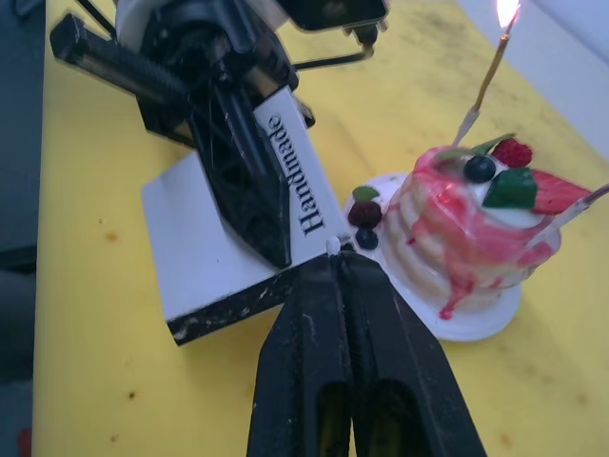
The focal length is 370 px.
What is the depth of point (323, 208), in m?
0.120
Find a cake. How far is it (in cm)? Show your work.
Location: (463, 216)
Edge pixels: (420, 295), (529, 149)
Span in pixels = sqrt((529 - 420)**2 + (295 - 149)**2) = 182 px
Physical span ~ 9.4 cm
Depth = focal length * physical span / span in pixels = 370 * 9.4 / 182 = 19.1 cm
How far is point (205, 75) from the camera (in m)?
0.131
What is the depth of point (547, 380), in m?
0.213
